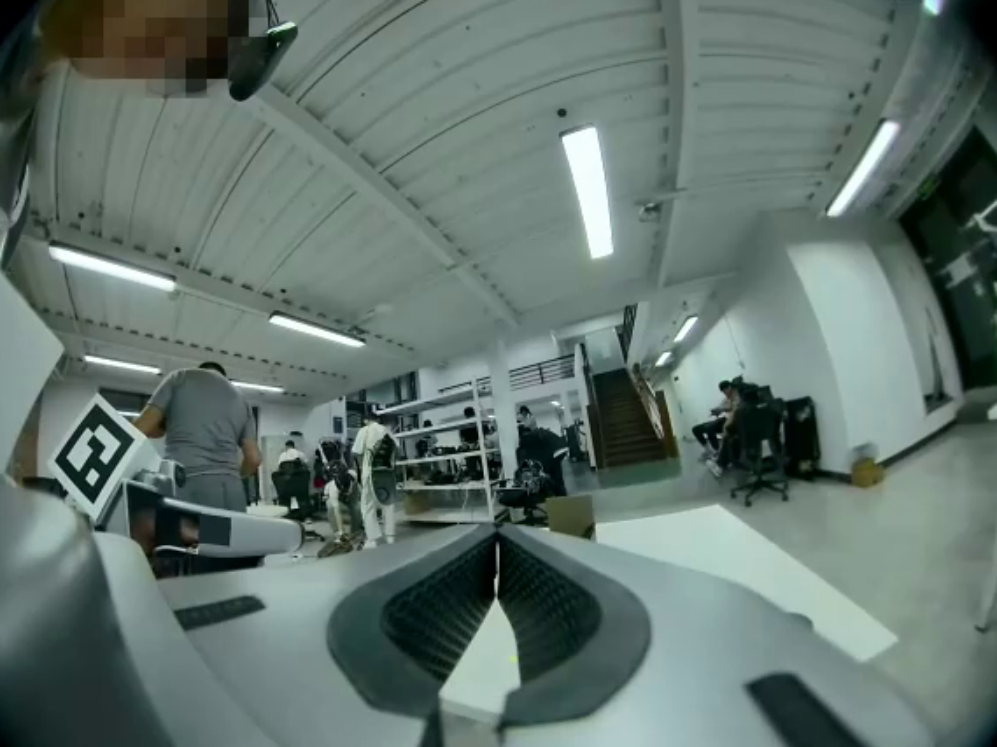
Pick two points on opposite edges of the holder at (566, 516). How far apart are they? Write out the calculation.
Real size ≈ 7.8 cm
Edge pixels: (547, 517), (593, 517)
Size in the image = 593 − 547 = 46 px
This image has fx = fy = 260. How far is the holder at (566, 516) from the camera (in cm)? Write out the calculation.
Distance from the camera = focal length × real size / size in the image = 260 × 7.8 / 46 = 44.1 cm
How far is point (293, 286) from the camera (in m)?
2.250
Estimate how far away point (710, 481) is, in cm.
276.5
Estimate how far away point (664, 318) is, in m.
4.000
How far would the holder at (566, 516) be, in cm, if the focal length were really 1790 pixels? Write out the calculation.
Distance from the camera = focal length × real size / size in the image = 1790 × 7.8 / 46 = 303.5 cm
